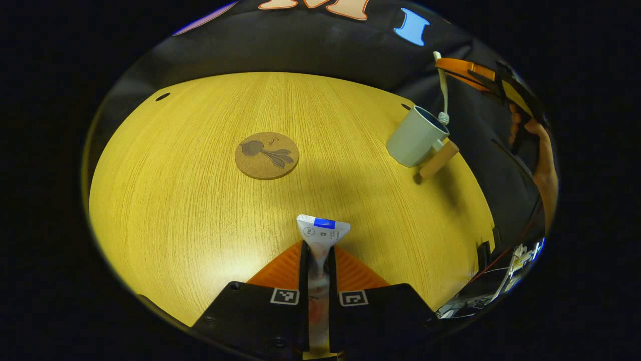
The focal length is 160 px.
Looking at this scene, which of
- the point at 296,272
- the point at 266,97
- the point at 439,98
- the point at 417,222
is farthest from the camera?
the point at 439,98

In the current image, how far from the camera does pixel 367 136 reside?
0.290m

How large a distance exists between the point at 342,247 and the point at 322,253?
0.160 ft

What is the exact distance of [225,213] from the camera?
153mm

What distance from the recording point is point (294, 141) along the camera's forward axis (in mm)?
236

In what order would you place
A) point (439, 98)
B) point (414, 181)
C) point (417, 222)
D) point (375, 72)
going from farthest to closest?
point (439, 98) → point (375, 72) → point (414, 181) → point (417, 222)

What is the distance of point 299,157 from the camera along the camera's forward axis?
0.723 feet

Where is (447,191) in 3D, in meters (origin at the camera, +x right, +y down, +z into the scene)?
(0.279, 0.021, 0.269)

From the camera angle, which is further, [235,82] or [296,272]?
[235,82]

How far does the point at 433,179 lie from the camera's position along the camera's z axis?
27.5cm

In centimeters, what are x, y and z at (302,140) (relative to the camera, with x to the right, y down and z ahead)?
(-2.8, -7.5, 24.1)

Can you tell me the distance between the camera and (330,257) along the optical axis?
0.117 meters

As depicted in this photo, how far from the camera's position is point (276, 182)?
0.626 ft

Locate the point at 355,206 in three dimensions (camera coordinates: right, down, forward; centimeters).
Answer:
(4.5, 3.3, 19.8)

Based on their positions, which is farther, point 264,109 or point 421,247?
point 264,109

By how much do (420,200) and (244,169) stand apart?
0.275m

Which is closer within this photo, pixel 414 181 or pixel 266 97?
pixel 414 181

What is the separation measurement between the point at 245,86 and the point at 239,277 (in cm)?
45.1

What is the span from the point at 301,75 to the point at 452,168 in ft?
1.877

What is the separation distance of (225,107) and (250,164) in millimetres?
188

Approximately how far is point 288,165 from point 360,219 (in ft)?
0.393

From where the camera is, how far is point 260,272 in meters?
0.088

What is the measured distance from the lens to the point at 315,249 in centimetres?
12.6
